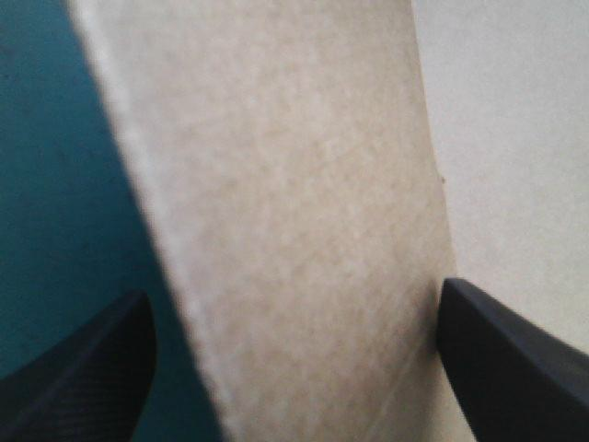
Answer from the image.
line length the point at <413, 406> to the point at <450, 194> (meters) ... 0.07
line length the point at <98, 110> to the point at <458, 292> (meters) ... 0.13
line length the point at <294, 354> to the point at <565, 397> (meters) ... 0.04
